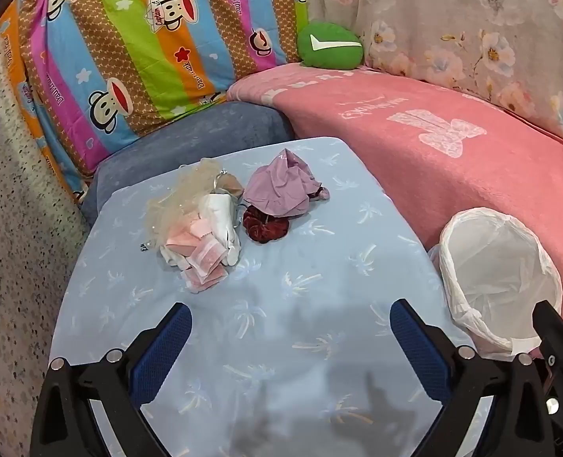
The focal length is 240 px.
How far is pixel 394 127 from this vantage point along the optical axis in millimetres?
478

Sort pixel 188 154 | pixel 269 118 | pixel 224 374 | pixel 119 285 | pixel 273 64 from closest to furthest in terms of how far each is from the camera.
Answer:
pixel 224 374, pixel 119 285, pixel 188 154, pixel 269 118, pixel 273 64

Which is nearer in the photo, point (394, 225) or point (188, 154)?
point (394, 225)

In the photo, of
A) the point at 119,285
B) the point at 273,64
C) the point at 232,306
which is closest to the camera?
the point at 232,306

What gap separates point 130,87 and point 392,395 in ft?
3.749

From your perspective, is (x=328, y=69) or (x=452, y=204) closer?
(x=452, y=204)

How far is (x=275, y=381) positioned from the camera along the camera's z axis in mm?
219

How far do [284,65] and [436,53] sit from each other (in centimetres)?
75.7

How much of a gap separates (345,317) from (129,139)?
1042mm

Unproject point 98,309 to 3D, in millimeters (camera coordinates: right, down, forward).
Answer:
(-314, 135, 311)

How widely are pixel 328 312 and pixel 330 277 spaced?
0.050 m

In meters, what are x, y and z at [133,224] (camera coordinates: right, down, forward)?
(-0.318, -0.009, 0.453)

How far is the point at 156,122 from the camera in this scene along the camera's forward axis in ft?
2.871

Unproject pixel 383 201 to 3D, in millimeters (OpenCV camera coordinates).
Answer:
(172, -47, 386)

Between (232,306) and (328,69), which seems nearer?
(232,306)

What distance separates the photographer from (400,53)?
82.2 cm

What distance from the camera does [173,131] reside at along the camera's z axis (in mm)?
865

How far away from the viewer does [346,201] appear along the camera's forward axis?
1.301 feet

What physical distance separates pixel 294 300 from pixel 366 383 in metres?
0.132

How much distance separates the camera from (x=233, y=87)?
0.996 metres

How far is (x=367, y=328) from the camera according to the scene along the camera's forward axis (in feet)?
0.806

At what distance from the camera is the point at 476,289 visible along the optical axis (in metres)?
0.391

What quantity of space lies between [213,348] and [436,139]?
1.854ft
